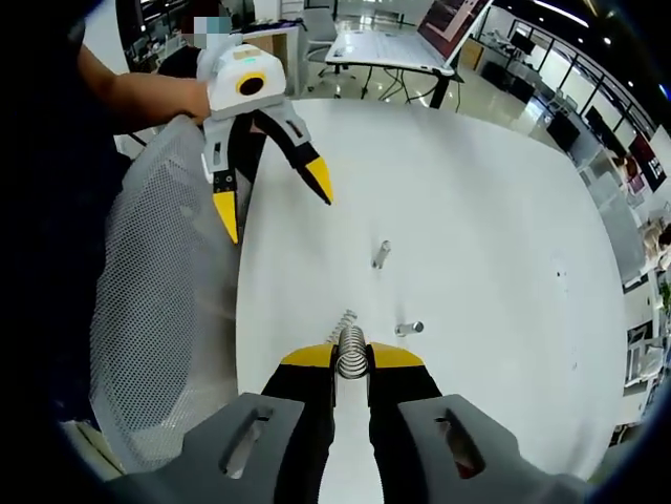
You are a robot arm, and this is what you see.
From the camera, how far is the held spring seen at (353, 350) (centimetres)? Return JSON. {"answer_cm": 10.9}
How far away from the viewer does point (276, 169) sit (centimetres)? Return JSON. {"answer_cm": 35.3}
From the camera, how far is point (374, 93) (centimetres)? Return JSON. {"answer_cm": 187.1}
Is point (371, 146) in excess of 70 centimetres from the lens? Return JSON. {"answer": false}
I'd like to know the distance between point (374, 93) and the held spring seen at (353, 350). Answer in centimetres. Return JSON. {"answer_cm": 241.3}
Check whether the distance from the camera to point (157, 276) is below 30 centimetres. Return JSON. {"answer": true}
